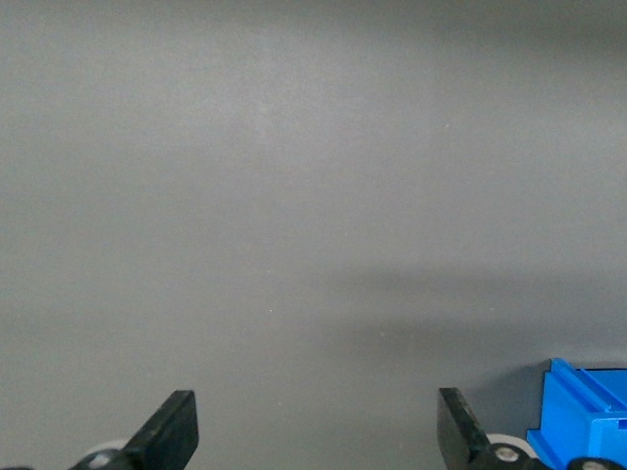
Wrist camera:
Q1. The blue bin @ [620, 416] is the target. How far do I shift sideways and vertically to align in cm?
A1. 31.7 cm right and 13.6 cm down, then it's aligned.

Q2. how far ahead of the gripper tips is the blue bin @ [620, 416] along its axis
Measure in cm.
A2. That'd be 28.1 cm.

